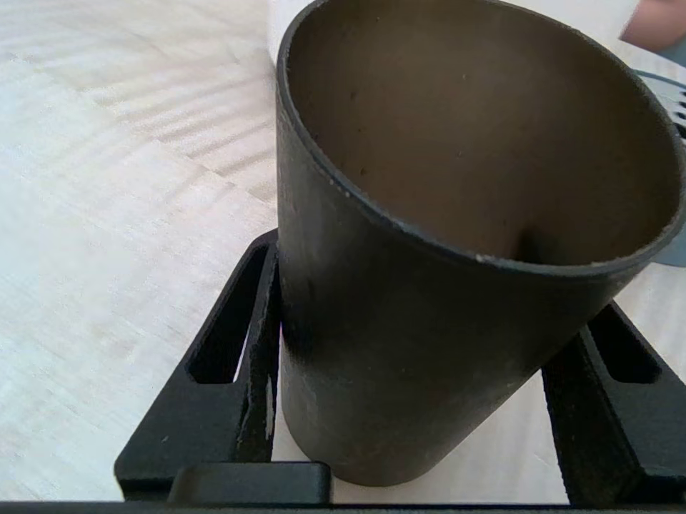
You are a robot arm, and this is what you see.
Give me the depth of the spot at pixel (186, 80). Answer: Roughly 30 centimetres
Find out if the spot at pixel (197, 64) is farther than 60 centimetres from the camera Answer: No
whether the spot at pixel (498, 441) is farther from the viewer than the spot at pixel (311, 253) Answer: Yes
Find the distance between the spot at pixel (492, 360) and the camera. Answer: Roughly 8 centimetres
